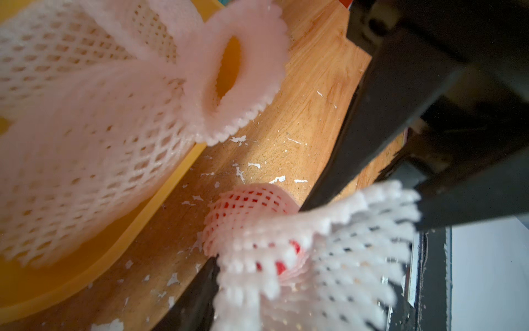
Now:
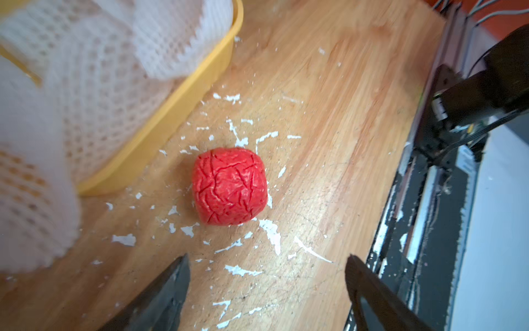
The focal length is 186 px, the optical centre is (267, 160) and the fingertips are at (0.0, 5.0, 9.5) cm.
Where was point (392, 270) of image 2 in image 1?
[397, 317]
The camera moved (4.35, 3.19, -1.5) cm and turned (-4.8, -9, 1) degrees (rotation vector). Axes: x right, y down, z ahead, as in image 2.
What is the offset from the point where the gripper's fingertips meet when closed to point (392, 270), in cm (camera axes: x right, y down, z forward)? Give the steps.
Match in image 1: (397, 317)
Lens distortion: small
Corrected for the turn = (397, 317) rotated by (4.8, 9, -1) degrees = (438, 308)
Disparity in x = 438 − 392 = 46 px
Pixels from centre = 438 − 267 = 171 px
Depth = (focal length × move right − pixels from centre × move ahead) ÷ disparity = (186 × 4.35 − 171 × (-1.5)) ÷ 46 = (809.1 − (-256.5)) ÷ 46 = 1065.6 ÷ 46 = 23.2 cm
Right of the camera ≈ 15.6 cm
Down from the camera ≈ 12.9 cm
Offset = (right, down, depth) − fingertips = (15.6, 12.9, 23.2) − (0.0, 5.0, 9.5) = (15.6, 7.9, 13.7) cm
Between the fingers? no
